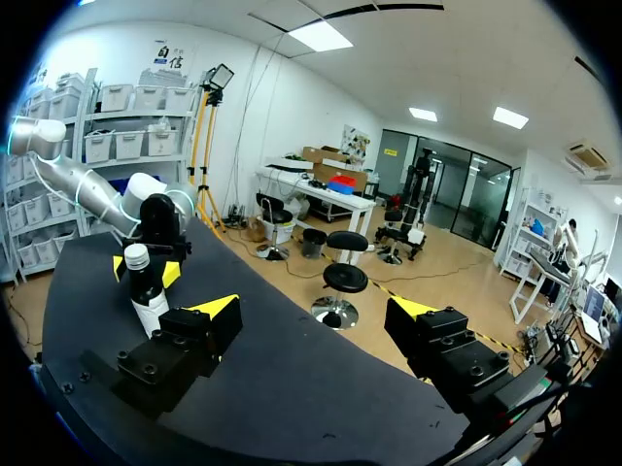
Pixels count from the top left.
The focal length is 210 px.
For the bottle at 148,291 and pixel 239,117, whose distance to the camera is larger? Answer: Pixel 239,117
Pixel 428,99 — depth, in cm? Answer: 242.6 centimetres
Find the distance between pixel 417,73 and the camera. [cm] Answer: 177.4 centimetres
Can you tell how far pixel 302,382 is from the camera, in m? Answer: 0.277 metres
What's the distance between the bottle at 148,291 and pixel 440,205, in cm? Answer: 506.5 centimetres
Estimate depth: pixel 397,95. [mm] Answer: 2756 millimetres
